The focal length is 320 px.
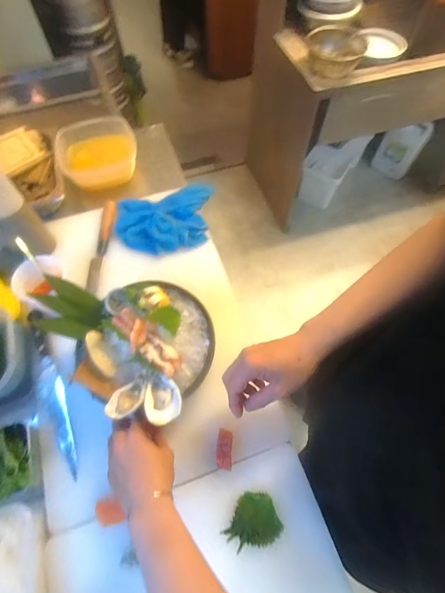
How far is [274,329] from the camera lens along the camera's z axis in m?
1.77

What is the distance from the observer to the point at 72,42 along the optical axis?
1540 mm

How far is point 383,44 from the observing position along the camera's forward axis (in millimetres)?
1323

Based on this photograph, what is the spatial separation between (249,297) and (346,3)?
4.275 feet

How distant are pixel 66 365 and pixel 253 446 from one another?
0.35 meters

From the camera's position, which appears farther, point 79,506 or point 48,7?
point 48,7

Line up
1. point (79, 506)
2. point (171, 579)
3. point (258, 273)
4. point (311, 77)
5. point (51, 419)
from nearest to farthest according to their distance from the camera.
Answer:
point (171, 579) < point (79, 506) < point (51, 419) < point (311, 77) < point (258, 273)

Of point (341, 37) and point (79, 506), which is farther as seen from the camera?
point (341, 37)

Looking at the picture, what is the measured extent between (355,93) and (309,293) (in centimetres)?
93.1

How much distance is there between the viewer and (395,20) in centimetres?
156.6

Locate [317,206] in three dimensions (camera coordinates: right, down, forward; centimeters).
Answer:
(54.3, -51.3, 184.9)

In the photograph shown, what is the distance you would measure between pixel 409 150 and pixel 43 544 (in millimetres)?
2254

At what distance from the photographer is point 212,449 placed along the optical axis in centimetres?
53.6

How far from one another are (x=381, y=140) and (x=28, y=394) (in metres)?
2.01

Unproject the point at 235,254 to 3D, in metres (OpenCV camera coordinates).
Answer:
(0.068, -0.228, 1.765)

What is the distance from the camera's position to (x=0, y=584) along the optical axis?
416mm

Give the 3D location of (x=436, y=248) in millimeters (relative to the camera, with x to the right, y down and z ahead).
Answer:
(241, -54, 366)

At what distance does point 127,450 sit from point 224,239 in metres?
1.45

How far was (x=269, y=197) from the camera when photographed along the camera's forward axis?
1.97 m

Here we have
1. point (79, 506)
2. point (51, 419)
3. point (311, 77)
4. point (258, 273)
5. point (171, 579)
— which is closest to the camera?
point (171, 579)

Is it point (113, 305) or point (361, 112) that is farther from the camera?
point (361, 112)

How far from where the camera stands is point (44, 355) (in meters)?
0.60

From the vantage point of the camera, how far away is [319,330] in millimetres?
432
